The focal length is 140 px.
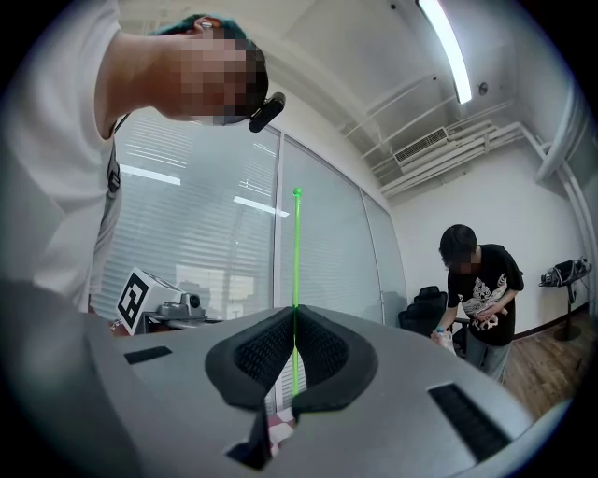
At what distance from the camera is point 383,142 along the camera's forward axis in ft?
5.478

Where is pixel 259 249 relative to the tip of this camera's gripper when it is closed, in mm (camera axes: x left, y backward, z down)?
(167, -508, 9)

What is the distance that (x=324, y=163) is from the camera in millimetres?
1272

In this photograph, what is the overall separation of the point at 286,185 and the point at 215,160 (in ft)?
1.397

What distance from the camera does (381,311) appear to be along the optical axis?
110.4cm

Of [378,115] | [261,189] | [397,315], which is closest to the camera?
[261,189]

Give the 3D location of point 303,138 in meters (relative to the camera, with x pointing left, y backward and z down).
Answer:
(-0.045, -1.208, -0.938)

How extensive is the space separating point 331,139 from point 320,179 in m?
1.006

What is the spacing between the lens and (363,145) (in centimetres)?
220.8

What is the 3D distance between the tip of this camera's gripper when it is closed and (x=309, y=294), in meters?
0.642

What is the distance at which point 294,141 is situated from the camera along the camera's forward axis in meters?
1.078

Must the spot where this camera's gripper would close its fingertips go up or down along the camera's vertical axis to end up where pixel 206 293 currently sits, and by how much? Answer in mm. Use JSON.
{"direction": "down", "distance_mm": 155}

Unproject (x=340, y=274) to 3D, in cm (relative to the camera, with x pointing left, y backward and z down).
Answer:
(-27.6, -89.0, 25.1)

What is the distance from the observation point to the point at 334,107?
1643 millimetres

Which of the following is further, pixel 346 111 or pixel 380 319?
pixel 346 111

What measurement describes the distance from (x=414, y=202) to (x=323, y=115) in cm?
219.8

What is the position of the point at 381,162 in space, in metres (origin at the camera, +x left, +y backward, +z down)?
(-1.535, -2.226, -1.348)

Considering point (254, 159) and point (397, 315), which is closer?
point (254, 159)

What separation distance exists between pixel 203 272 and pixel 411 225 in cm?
294.1

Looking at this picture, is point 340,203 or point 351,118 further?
point 351,118

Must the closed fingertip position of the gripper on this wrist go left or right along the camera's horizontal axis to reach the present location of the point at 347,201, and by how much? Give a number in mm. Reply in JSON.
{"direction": "right", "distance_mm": 472}

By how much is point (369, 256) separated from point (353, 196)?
2.129 ft

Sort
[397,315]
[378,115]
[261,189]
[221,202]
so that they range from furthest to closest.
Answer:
1. [378,115]
2. [397,315]
3. [261,189]
4. [221,202]

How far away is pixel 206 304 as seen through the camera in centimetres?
42.0

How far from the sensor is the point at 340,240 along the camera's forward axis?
1009 millimetres

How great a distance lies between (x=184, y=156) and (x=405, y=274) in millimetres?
2980

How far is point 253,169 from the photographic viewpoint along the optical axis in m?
0.734
